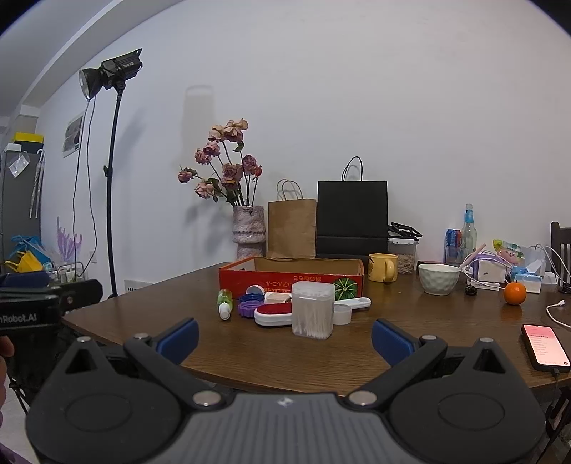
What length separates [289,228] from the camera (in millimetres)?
1021

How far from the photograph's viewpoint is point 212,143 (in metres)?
0.877

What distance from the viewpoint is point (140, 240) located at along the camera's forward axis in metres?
1.358

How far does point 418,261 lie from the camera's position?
37.39 inches

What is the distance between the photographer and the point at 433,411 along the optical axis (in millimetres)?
46

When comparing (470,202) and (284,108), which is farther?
(284,108)

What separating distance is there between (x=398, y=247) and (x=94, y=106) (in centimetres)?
227.4

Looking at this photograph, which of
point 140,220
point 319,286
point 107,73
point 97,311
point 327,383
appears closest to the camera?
point 327,383

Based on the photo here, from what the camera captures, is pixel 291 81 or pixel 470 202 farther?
pixel 291 81

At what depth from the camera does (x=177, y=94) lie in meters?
1.168

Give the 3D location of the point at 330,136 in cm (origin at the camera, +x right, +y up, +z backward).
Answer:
(17.6, 48.7, -98.0)

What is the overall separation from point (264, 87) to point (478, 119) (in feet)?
3.106

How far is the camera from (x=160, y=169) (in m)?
1.254

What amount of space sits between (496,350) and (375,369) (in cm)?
27.2

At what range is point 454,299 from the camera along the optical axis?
1.849 ft

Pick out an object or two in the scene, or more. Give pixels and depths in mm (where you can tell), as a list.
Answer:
- light stand (109, 185): 952 mm
- red-and-white brush (273, 314): 448 mm
- yellow mug (383, 267): 755 mm
- green spray bottle (225, 303): 497 mm
- red cardboard box (291, 277)
- white measuring scoop (342, 315): 456 mm

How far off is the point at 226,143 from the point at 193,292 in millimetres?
762

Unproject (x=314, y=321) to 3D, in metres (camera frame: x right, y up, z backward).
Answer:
(0.044, -0.097, -0.400)
